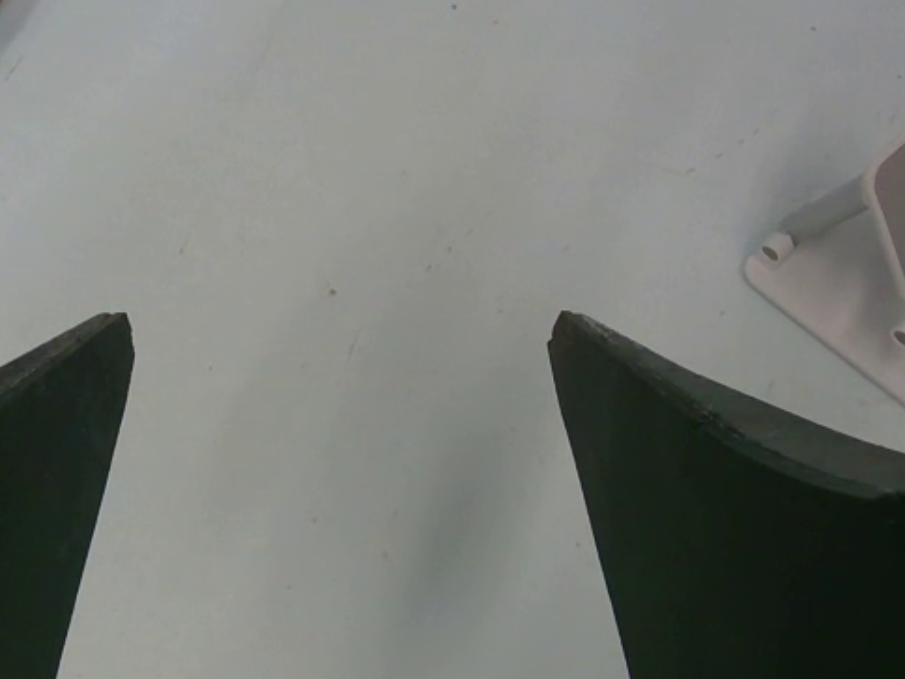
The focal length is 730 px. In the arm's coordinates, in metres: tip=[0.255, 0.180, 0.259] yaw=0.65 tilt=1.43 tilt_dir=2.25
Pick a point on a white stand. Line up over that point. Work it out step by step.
White stand: pixel (842, 266)
Where the gripper would land: (458, 530)
Error right in the picture ≈ 0.205 m
Error up in the picture ≈ 0.116 m
Picture right, in the arm's axes = (cos(yaw), sin(yaw)) = (cos(0.65), sin(0.65)) = (0.796, 0.605)
Picture up, in the arm's axes = (-sin(yaw), cos(yaw)) = (-0.605, 0.796)
Move = error right × picture right + error up × picture up = 0.205 × (0.796, 0.605) + 0.116 × (-0.605, 0.796) = (0.093, 0.216) m
New position = tip + move = (0.255, 0.180) + (0.093, 0.216) = (0.348, 0.396) m
Distance to move = √(0.093² + 0.216²) = 0.235 m
Lined up to begin with (within 0.02 m)? 0.235 ≥ 0.02, so no
